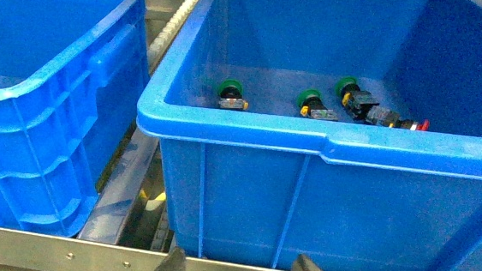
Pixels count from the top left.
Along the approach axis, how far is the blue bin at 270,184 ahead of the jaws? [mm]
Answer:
about 125 millimeters
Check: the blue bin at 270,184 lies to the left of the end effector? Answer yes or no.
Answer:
no
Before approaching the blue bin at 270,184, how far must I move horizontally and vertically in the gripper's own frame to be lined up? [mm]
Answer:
right: 34 millimeters, then down: 49 millimeters
